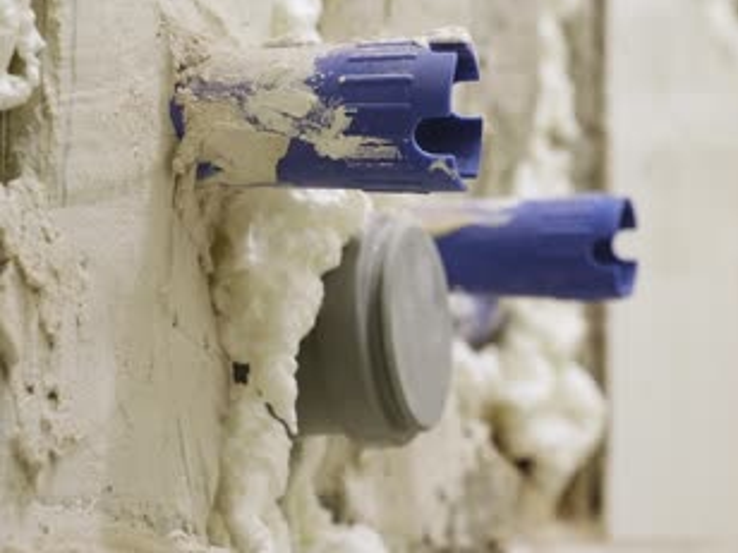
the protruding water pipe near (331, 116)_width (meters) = 0.034
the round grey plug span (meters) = 0.061
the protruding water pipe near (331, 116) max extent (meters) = 0.074
